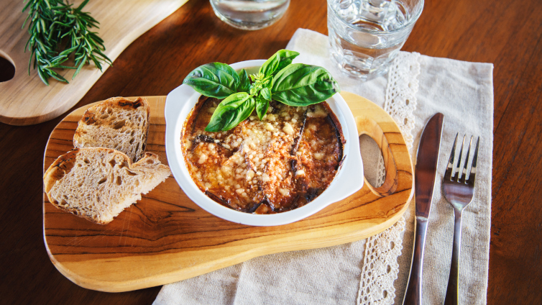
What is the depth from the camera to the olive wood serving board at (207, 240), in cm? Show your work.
Edge pixels: (43, 206), (411, 159)
Actual size parallel to the image plane ~ 29.6 cm
Apparent size = sqrt((411 - 43)**2 + (206 - 159)**2) = 371 px
Focal length ~ 530 px
Distance = focal length * actual size / apparent size = 530 * 29.6 / 371 = 42.3 cm
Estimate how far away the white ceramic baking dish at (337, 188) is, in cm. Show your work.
Edge pixels: (164, 143), (358, 142)
Actual size parallel to the image plane ~ 14.6 cm
Apparent size = sqrt((358 - 164)**2 + (143 - 142)**2) = 194 px
Distance = focal length * actual size / apparent size = 530 * 14.6 / 194 = 39.9 cm
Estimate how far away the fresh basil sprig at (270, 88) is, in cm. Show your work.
Edge pixels: (204, 129), (339, 88)
Actual size parallel to the image plane ~ 10.9 cm
Apparent size = sqrt((339 - 204)**2 + (129 - 88)**2) = 141 px
Distance = focal length * actual size / apparent size = 530 * 10.9 / 141 = 41.0 cm
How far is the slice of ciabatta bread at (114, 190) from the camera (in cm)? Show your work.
Edge pixels: (44, 174), (170, 174)
Actual size parallel to the image plane ~ 10.1 cm
Apparent size = 170 - 44 = 126 px
Distance = focal length * actual size / apparent size = 530 * 10.1 / 126 = 42.5 cm
